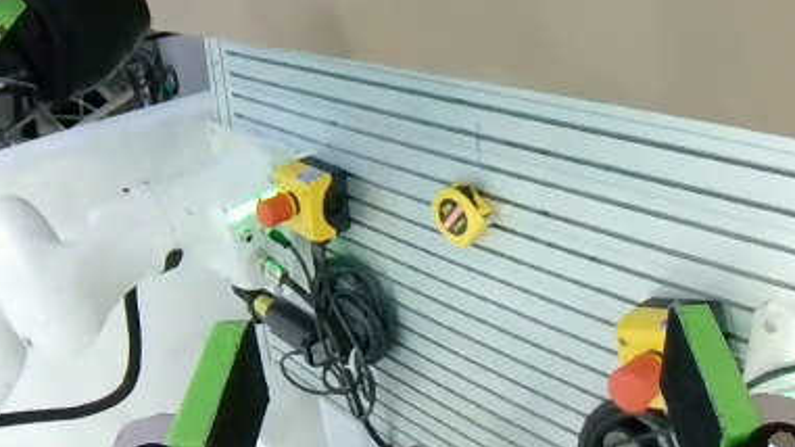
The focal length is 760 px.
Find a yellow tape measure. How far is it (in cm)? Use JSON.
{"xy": [462, 214], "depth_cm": 73.9}
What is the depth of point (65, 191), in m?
1.863
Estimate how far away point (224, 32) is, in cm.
73.2
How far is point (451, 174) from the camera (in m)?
0.763
